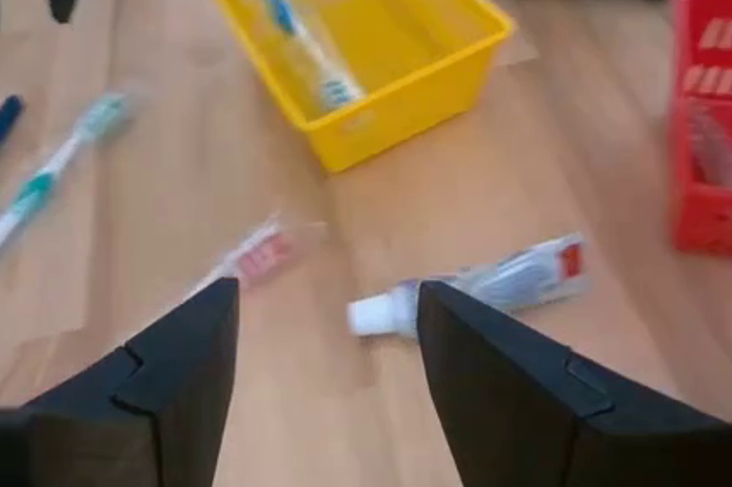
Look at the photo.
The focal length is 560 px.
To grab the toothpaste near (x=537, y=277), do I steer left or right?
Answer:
Right, I think.
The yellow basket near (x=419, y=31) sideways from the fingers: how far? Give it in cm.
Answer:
It's 6.7 cm right.
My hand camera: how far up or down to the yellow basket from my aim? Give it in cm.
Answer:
The yellow basket is 3.6 cm up.
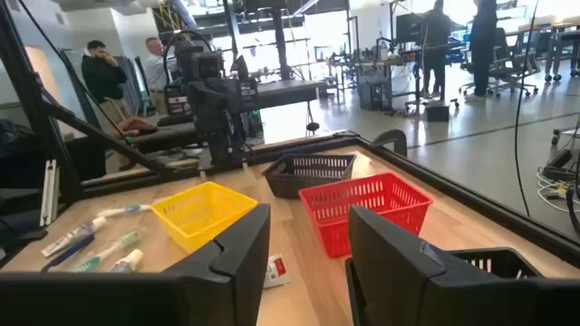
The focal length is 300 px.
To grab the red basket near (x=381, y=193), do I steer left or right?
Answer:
Right, I think.
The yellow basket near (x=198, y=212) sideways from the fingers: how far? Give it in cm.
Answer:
It's 16.7 cm left.
